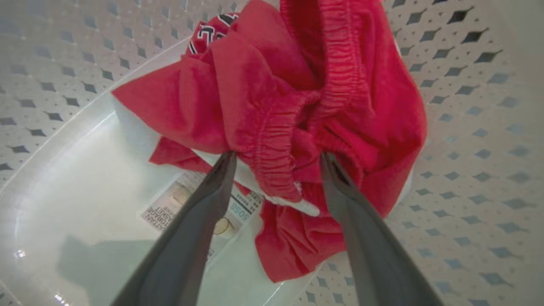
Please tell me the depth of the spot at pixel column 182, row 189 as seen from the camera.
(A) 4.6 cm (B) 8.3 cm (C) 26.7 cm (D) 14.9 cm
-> (D) 14.9 cm
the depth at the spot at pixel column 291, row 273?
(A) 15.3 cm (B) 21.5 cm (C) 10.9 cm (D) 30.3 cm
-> (A) 15.3 cm
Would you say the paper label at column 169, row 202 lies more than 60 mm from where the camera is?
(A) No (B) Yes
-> (B) Yes
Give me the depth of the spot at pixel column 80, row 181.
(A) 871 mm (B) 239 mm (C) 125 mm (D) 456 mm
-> (C) 125 mm
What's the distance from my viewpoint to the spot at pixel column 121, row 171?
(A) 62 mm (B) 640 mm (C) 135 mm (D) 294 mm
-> (C) 135 mm
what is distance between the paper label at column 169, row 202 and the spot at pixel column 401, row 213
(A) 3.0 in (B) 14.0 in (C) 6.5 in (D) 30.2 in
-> (C) 6.5 in
